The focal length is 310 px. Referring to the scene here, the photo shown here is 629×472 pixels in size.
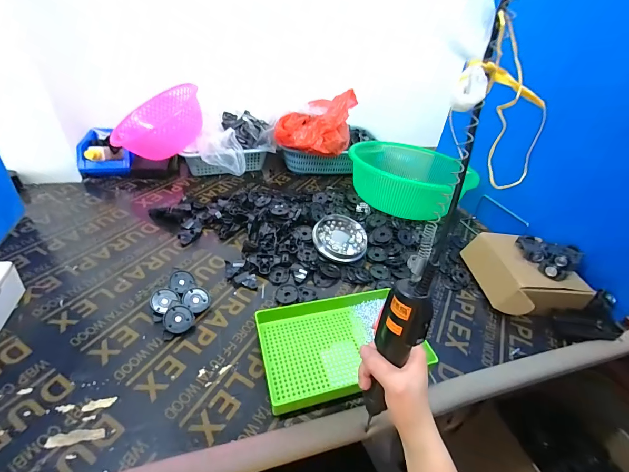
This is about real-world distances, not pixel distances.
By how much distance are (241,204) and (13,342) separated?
45.3 cm

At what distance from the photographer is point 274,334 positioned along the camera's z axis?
0.484 metres

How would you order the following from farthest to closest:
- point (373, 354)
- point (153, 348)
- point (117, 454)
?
point (153, 348) → point (117, 454) → point (373, 354)

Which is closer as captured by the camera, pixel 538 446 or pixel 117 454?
pixel 117 454

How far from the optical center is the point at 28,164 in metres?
0.786

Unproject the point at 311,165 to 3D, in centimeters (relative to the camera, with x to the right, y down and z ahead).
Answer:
(-1.0, -21.3, 93.3)

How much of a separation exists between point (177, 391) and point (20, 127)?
77.6cm

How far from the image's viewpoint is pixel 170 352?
458 millimetres

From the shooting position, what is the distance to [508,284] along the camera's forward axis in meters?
0.562

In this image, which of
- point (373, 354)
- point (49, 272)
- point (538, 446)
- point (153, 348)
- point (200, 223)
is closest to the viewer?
point (373, 354)

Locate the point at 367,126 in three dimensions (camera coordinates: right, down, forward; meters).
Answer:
(0.178, -0.367, 1.034)

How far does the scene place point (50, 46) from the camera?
28.85 inches

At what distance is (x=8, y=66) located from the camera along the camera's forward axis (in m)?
0.672

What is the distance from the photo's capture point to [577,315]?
0.558 m

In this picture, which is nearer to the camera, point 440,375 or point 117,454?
point 117,454

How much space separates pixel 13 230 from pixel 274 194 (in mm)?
556

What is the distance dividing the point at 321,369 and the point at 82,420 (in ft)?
0.998

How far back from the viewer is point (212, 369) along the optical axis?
0.445 m

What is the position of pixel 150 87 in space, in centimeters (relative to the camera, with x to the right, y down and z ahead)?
(-52.2, -47.3, 98.0)

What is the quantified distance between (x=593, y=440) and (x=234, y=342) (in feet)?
3.628

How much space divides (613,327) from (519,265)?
18.3 centimetres

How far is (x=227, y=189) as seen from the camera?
84.6cm

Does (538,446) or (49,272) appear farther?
(538,446)
